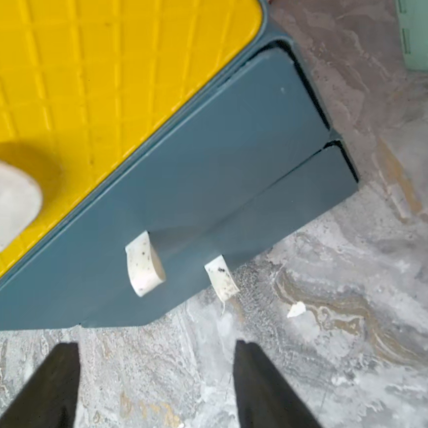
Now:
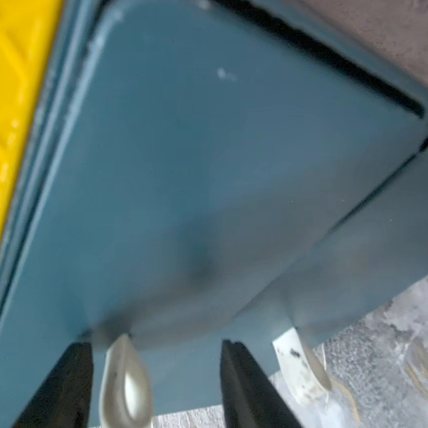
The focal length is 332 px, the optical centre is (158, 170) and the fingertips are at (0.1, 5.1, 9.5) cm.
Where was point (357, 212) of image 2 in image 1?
[287, 178]
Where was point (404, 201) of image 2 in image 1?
[306, 177]
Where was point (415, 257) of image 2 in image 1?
[292, 218]
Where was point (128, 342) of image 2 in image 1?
[148, 237]
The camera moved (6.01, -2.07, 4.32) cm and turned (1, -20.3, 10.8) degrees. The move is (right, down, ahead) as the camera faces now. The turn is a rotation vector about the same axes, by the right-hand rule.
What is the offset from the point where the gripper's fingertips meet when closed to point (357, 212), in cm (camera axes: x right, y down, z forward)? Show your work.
Match in image 1: (287, 178)
Lens distortion: small
Without the rotation = (287, 178) rotated by (-1, 20.3, -10.8) degrees = (451, 143)
Disparity in x = 451 - 357 = 94 px
Pixels from centre = 451 - 158 = 293 px
Depth = (focal length * move right - pixels from centre * move ahead) / disparity = (332 * 6.01 - 293 * 4.32) / 94 = (1995.32 - 1265.76) / 94 = 729.56 / 94 = 7.8 cm
Right of the camera = (x - centre x) * depth / focal length = (357 - 158) * 7.8 / 332 = 4.7 cm
Down from the camera = (y - centre y) * depth / focal length = (212 - 170) * 7.8 / 332 = 1.0 cm
From the fingertips = (right, down, depth) - fingertips = (4.7, 1.0, 7.8) - (0.1, 5.1, 9.5) = (4.6, -4.1, -1.7) cm
Between the fingers? no
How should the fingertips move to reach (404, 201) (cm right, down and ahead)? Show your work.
Match in image 1: (306, 177)
Lens distortion: small
Without the rotation = (306, 177) rotated by (-1, 20.3, -10.8) degrees = (480, 137)
Disparity in x = 480 - 404 = 76 px
Pixels from centre = 480 - 158 = 322 px
Depth = (focal length * move right - pixels from centre * move ahead) / disparity = (332 * 6.01 - 322 * 4.32) / 76 = (1995.32 - 1391.04) / 76 = 604.28 / 76 = 8.0 cm
Right of the camera = (x - centre x) * depth / focal length = (404 - 158) * 8.0 / 332 = 5.9 cm
Down from the camera = (y - centre y) * depth / focal length = (201 - 170) * 8.0 / 332 = 0.7 cm
From the fingertips = (right, down, depth) - fingertips = (5.9, 0.7, 8.0) - (0.1, 5.1, 9.5) = (5.8, -4.4, -1.5) cm
Between the fingers? no
